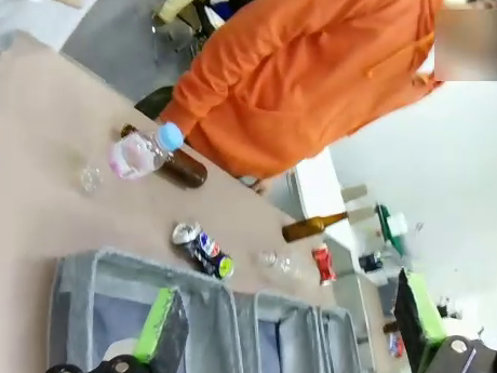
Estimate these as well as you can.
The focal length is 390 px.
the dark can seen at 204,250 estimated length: 0.14 m.
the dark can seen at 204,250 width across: 0.05 m.
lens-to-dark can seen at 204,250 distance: 0.67 m.
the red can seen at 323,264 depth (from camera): 1.24 m.
